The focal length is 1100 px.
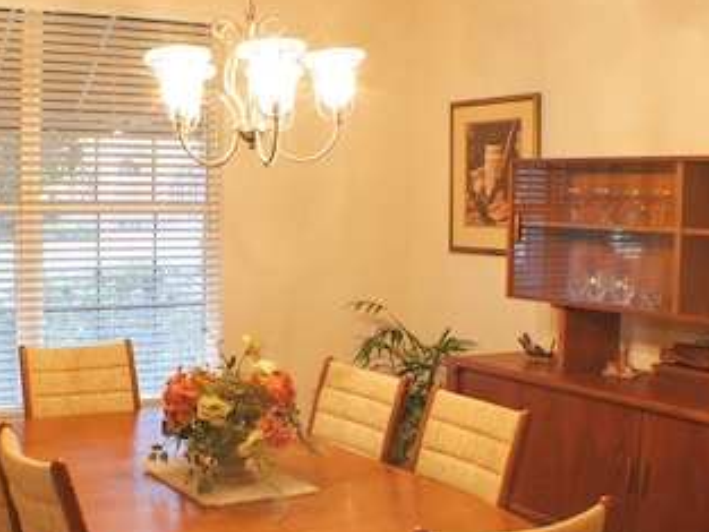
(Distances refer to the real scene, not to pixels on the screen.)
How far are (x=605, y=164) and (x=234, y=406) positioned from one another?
6.87 feet

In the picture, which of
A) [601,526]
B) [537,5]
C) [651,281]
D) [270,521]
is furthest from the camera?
[537,5]

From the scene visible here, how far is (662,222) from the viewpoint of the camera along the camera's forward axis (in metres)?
4.09

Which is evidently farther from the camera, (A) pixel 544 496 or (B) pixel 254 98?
(A) pixel 544 496

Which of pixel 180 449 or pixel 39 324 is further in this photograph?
pixel 39 324

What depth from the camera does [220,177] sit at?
206 inches

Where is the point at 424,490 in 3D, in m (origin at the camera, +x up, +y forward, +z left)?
(-0.60, 2.95, -0.19)

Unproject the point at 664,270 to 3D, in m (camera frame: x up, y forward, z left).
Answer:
(-0.02, 4.11, -1.14)

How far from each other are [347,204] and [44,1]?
1784mm

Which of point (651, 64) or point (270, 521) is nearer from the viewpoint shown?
point (270, 521)

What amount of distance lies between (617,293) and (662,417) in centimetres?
64

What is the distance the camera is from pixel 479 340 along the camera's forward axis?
5.37 meters

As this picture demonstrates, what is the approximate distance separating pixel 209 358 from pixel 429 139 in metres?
1.59

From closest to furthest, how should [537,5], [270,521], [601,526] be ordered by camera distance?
[601,526], [270,521], [537,5]

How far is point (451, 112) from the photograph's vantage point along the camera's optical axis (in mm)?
5518

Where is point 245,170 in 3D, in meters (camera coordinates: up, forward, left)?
(0.46, 5.28, 0.52)

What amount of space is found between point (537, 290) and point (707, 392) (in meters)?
0.86

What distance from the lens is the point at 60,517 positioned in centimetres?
234

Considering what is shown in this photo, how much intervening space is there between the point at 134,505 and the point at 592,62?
297cm

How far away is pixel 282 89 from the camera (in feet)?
9.87

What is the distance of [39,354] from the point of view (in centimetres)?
393

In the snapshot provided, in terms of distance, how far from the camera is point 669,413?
3.76 m

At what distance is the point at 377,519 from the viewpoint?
2.68m
